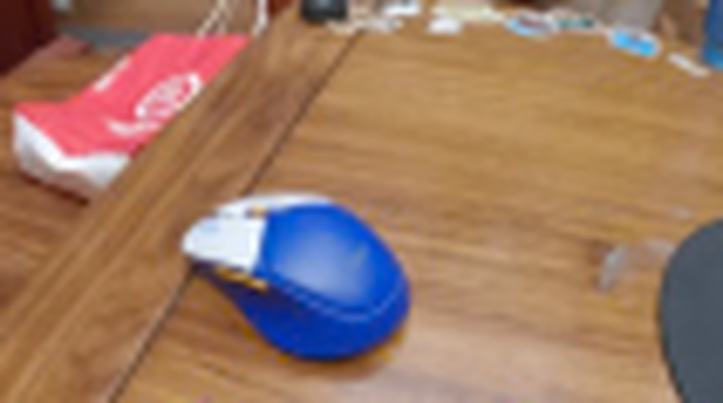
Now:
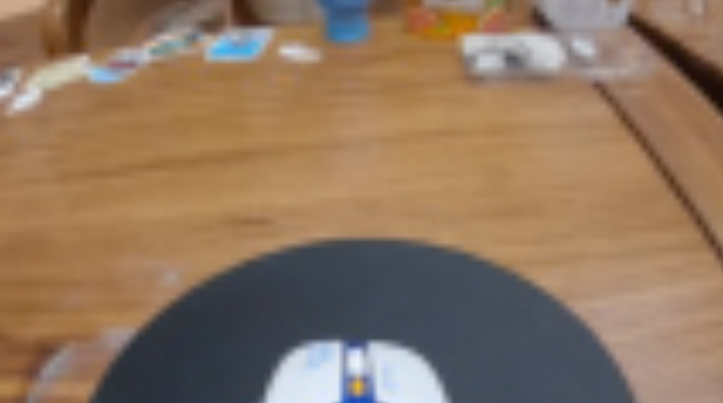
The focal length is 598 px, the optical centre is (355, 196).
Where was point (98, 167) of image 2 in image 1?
[566, 108]
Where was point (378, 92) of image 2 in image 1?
out of view
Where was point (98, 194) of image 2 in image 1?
[581, 131]
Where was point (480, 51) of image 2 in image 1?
out of view
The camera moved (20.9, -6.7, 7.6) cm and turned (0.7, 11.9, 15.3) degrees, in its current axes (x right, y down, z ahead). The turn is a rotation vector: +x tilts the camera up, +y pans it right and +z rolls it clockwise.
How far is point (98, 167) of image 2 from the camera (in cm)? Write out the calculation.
In image 1: (566, 108)
Lens distortion: too large to triangulate
Estimated depth ≈ 35.8 cm
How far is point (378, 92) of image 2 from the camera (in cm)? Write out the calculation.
In image 1: out of view, so can't triangulate
Estimated depth ≈ 40.9 cm
